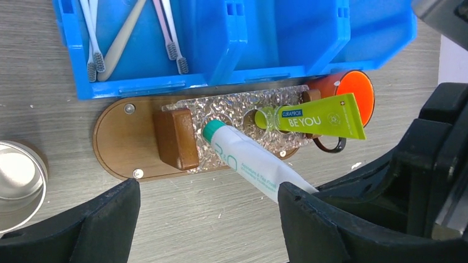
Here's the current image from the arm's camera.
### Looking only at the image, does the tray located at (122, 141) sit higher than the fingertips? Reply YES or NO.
YES.

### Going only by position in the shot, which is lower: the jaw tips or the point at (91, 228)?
The point at (91, 228).

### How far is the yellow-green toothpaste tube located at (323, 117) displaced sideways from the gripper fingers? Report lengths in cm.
11.2 right

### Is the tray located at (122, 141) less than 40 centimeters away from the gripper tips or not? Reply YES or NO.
YES.

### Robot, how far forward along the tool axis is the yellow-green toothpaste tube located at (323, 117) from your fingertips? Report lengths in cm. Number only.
11.6

